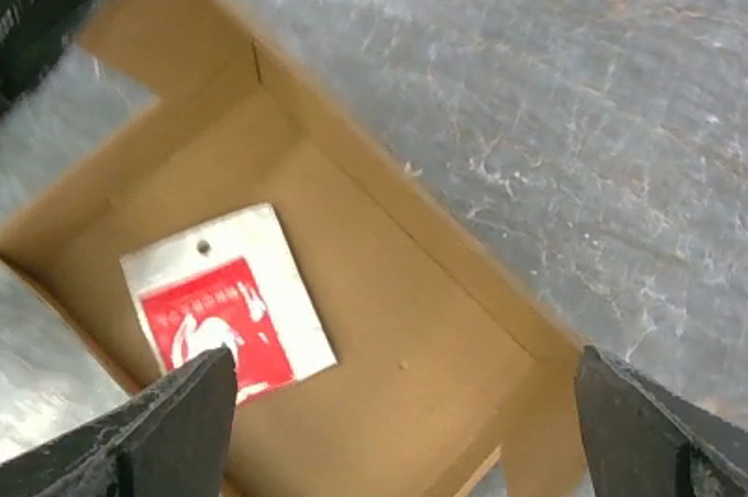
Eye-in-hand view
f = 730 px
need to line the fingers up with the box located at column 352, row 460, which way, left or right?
left
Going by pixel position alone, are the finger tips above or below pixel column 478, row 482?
above
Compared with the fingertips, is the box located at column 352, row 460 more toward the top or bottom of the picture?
bottom
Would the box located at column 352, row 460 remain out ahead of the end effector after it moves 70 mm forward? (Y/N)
Y
